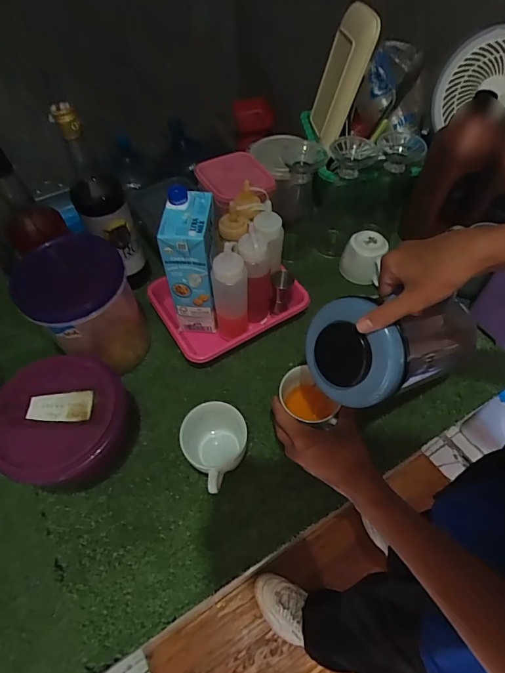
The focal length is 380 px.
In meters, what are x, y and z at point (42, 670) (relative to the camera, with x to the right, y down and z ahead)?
(-0.213, 0.340, 0.391)

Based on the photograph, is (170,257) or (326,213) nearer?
(170,257)

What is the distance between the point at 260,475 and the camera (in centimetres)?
49.8

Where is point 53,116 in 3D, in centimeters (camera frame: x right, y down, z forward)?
(-24.0, -26.5, 46.2)

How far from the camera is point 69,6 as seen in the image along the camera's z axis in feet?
3.409

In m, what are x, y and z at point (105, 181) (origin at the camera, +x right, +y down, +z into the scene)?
(-0.205, -0.216, 0.535)

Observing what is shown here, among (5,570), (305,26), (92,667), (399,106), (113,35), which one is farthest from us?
(113,35)

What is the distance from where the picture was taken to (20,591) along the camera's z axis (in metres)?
0.433

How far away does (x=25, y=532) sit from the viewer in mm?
468

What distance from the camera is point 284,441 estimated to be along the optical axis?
475 mm

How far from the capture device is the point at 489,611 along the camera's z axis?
0.841ft

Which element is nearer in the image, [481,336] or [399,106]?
[481,336]

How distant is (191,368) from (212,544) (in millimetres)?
241

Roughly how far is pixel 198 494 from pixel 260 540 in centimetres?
9.3

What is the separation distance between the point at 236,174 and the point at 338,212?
0.231 meters

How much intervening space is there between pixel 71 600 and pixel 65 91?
1432 mm

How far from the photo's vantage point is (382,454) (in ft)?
1.701

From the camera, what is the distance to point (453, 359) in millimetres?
584

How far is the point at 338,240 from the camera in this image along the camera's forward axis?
0.760 meters

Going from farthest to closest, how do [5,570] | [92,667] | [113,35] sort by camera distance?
[113,35] → [5,570] → [92,667]

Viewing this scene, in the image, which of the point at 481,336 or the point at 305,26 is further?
the point at 305,26

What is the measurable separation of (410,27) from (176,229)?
86.7cm

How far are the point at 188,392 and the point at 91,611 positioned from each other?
27.4cm
